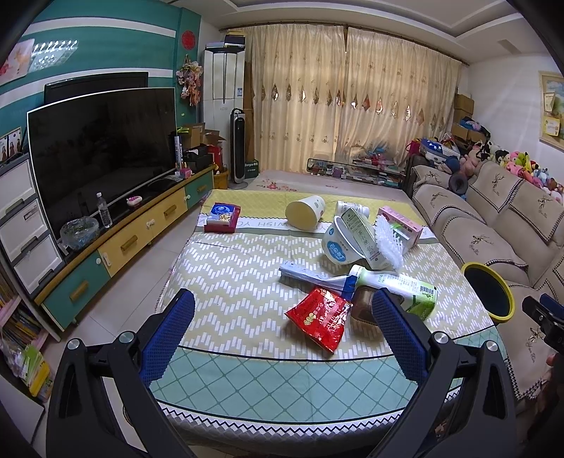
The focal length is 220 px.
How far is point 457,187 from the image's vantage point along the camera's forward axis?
1.701 metres

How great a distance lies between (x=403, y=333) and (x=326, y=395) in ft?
0.648

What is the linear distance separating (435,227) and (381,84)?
203.1 centimetres

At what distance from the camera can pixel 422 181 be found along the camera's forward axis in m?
1.882

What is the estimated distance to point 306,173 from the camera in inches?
106.68

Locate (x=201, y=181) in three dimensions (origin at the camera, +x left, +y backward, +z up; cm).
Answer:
(79.7, -205.1, 51.5)

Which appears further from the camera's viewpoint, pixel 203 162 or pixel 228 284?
pixel 203 162

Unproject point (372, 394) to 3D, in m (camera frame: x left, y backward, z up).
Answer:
(-0.113, -0.194, -0.200)

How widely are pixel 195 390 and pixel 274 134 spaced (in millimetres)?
3081

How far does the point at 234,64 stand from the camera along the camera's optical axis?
203.5 centimetres

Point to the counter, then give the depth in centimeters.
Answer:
(247, 381), 21.4 centimeters

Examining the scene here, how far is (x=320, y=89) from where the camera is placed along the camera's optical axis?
2428 mm

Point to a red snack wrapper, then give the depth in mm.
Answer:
(319, 318), 290 mm

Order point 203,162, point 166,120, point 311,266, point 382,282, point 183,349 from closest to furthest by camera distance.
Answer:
point 183,349 → point 382,282 → point 311,266 → point 166,120 → point 203,162

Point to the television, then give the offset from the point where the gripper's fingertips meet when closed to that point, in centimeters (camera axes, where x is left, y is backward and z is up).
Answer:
(102, 155), offset (130.5, -98.2, 60.2)

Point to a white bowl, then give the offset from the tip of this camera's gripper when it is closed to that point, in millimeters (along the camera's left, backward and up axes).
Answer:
(335, 247), offset (-94, -233, 10)

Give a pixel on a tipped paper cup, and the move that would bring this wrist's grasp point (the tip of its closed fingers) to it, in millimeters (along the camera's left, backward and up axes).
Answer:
[305,212], offset (-55, -346, 80)

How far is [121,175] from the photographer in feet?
4.418

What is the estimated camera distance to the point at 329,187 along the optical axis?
90.34 inches

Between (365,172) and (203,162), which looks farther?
(365,172)

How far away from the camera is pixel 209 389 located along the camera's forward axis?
198 mm

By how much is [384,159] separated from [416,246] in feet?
8.645
